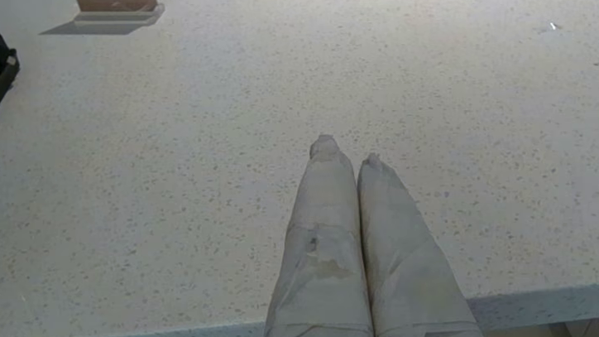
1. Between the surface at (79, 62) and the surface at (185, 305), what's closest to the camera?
The surface at (185, 305).
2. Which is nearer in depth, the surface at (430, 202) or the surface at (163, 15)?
The surface at (430, 202).
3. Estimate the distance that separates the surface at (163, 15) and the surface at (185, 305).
0.400 m.
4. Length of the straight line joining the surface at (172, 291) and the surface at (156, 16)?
0.385 m.
